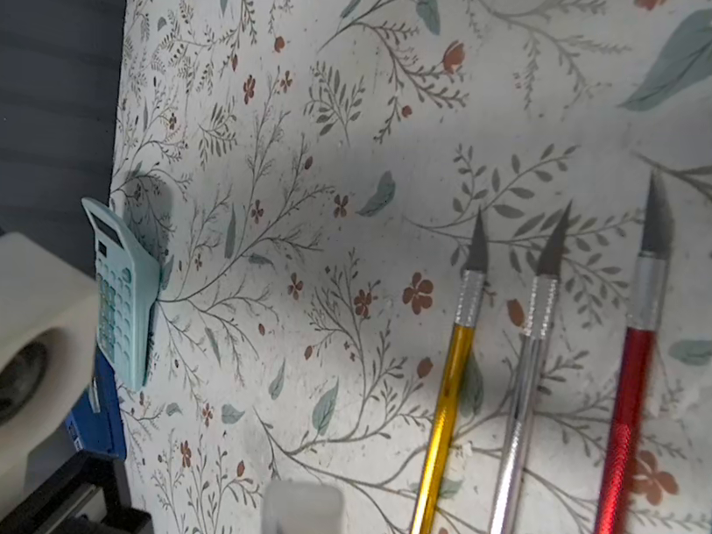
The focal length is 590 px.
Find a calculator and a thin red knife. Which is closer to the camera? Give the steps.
Calculator: pixel (125, 272), depth: about 48.9 cm
Thin red knife: pixel (651, 260), depth: about 17.0 cm
Depths: 17.0 < 48.9
Closer to the camera: thin red knife
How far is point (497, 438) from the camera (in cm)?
21.6
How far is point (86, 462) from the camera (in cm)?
16.4
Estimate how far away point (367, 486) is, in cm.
27.0
